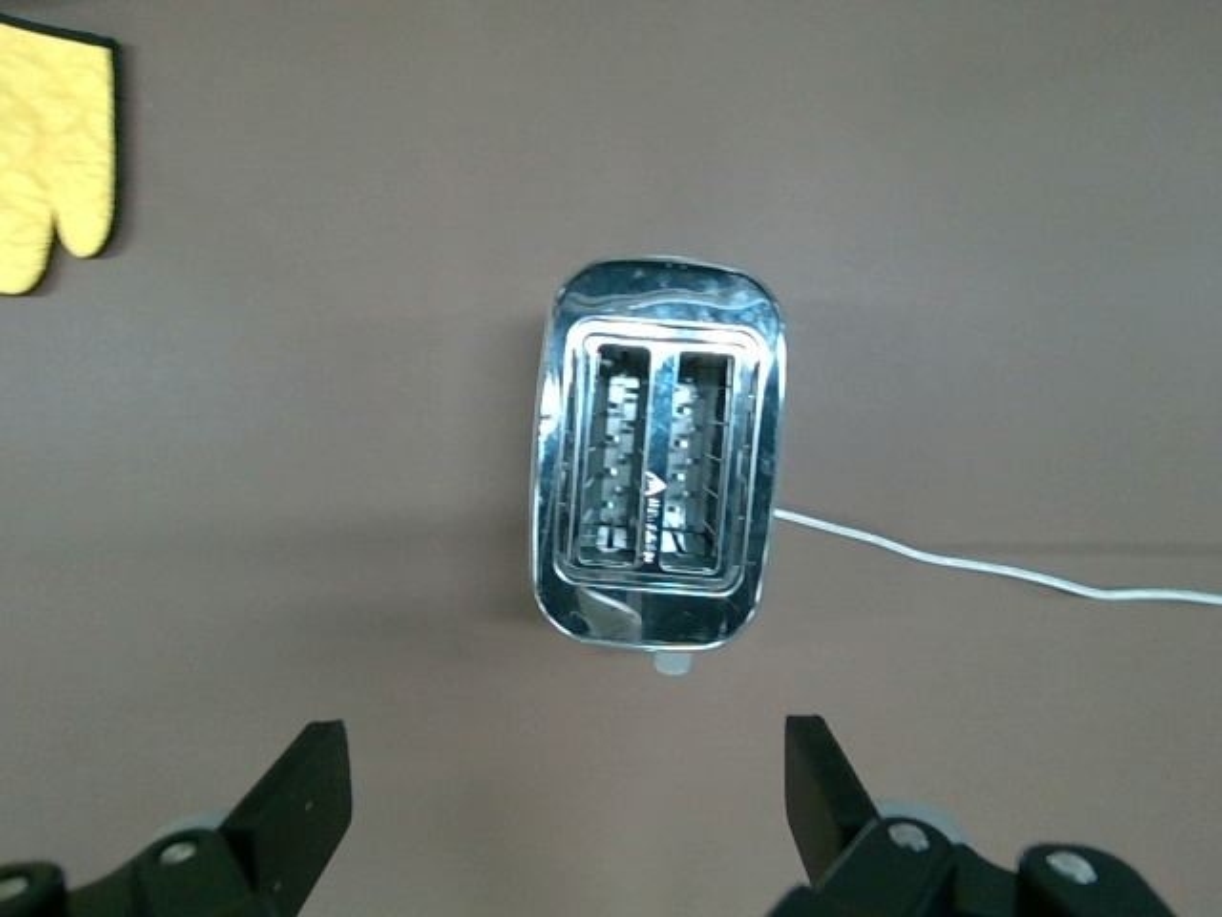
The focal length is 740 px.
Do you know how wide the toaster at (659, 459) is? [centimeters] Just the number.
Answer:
15.4
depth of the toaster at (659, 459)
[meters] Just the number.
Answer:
0.467
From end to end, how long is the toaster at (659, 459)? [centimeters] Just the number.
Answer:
24.9
